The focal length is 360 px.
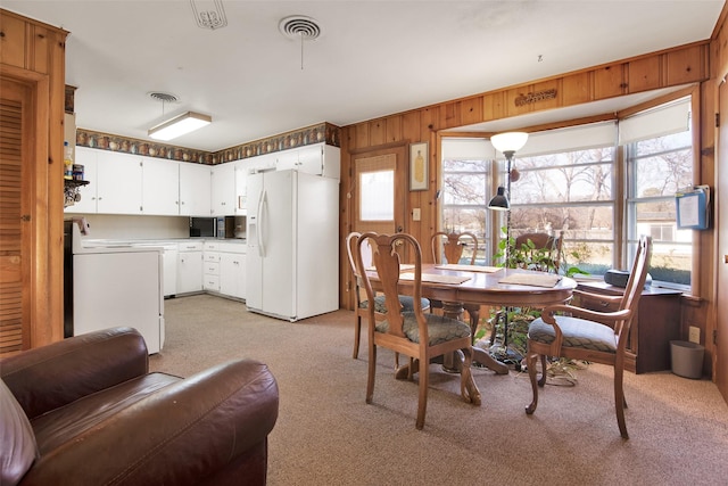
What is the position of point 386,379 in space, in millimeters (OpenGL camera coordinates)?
(156, -960, -2502)

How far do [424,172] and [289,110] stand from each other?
5.54 ft

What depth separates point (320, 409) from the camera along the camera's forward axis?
210cm

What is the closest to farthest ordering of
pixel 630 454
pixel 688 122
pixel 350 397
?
pixel 630 454, pixel 350 397, pixel 688 122

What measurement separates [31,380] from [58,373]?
78 millimetres

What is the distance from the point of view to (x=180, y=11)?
222 cm

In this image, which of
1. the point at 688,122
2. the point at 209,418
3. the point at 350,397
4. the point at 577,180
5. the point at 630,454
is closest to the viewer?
the point at 209,418

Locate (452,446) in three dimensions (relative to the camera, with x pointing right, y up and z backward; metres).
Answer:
(0.43, -0.99, -1.72)

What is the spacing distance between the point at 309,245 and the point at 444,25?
2.63 m

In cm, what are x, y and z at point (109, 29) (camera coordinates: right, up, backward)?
(-173, 145, -242)

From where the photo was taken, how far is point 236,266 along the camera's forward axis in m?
5.15

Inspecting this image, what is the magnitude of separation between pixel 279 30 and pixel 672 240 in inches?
138

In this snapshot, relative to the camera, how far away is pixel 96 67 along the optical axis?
2984mm

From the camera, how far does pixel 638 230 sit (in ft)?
10.6

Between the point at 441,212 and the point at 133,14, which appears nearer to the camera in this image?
the point at 133,14

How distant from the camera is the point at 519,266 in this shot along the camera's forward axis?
10.6 ft

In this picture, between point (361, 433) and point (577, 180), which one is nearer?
point (361, 433)

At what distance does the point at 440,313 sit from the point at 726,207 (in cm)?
228

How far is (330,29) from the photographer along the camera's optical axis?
240cm

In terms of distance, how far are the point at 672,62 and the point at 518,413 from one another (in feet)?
9.16

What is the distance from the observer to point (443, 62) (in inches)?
113

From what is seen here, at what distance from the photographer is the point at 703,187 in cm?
249
